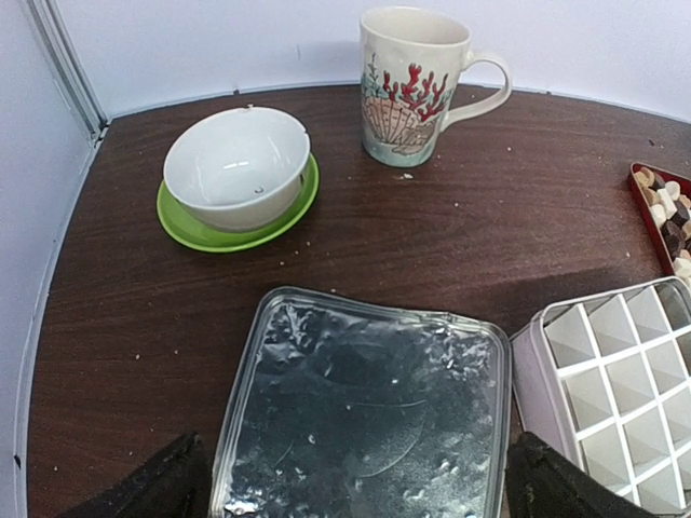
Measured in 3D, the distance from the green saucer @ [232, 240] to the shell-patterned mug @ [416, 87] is 193 millimetres.
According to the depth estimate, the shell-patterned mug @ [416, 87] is 262 millimetres from the camera.
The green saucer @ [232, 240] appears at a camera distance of 285 millimetres.
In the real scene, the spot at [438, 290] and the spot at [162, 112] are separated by 403 millimetres, point to point.
